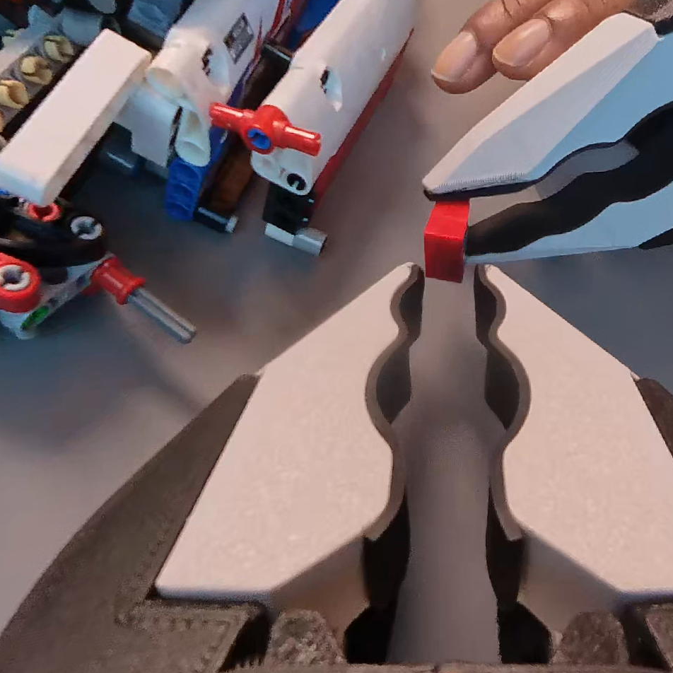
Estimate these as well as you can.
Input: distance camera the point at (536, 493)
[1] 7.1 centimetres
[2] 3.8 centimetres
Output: [1]
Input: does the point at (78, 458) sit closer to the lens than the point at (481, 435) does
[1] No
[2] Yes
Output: [2]
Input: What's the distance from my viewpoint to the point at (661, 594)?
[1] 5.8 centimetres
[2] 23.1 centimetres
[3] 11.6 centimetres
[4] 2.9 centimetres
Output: [1]
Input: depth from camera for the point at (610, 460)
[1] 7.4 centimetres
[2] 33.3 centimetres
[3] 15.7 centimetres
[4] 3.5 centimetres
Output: [1]
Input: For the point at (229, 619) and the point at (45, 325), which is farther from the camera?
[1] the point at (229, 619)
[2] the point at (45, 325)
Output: [2]
